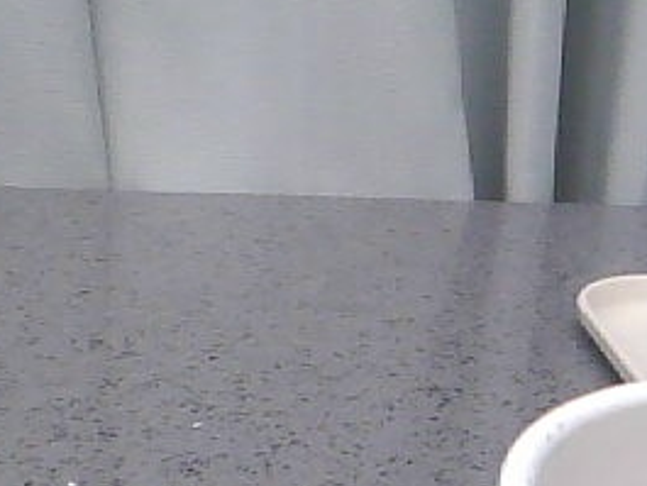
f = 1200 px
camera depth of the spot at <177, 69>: 58.2cm
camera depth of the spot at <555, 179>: 62.0cm
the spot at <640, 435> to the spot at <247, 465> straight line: 16.9cm
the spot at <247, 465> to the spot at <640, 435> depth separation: 15.0cm
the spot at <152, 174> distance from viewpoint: 59.9cm
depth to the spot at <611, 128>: 60.7cm
